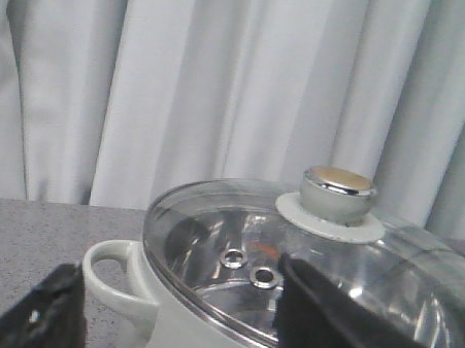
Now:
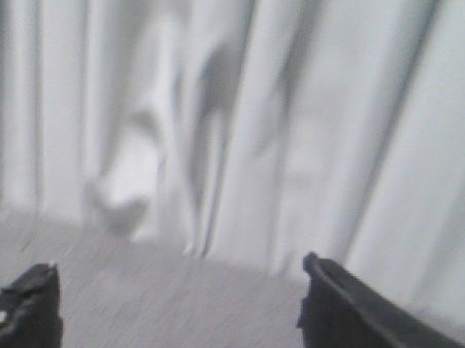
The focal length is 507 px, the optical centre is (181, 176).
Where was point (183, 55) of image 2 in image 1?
out of view
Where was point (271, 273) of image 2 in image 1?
[30, 200]
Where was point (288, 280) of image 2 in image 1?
[42, 205]
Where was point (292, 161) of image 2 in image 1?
[31, 96]
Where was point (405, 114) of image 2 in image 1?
[119, 48]
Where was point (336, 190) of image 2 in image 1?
[73, 119]
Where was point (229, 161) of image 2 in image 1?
out of view
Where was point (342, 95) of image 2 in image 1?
[66, 32]
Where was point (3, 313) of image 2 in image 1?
on the gripper
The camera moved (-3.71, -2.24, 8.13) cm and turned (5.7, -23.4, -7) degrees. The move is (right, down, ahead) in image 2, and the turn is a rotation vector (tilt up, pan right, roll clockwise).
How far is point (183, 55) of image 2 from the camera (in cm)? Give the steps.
In image 1: out of view, so can't triangulate
Estimated depth ≈ 60.0 cm
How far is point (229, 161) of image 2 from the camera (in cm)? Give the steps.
In image 1: out of view, so can't triangulate
Estimated depth ≈ 59.0 cm
